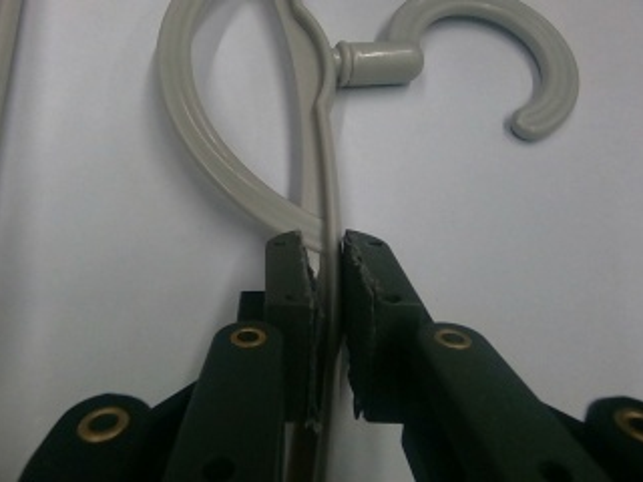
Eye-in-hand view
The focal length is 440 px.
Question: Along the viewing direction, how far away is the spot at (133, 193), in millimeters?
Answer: 103

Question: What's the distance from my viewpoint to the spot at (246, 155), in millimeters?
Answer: 114

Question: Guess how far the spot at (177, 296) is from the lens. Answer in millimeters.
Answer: 93

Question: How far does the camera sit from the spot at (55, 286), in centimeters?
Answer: 10.5

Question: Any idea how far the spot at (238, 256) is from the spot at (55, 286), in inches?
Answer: 1.9

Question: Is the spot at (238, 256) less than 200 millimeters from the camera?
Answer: yes

